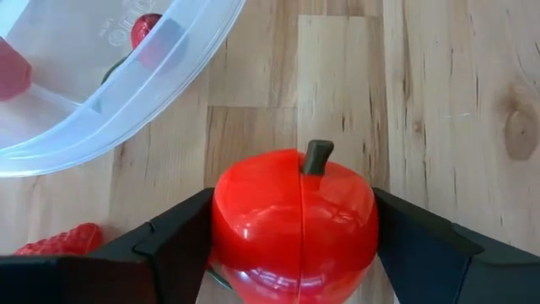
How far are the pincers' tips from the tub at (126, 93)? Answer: The gap from the gripper tips to the tub at (126, 93) is around 72 millimeters.
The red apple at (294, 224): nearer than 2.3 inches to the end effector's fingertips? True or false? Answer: true
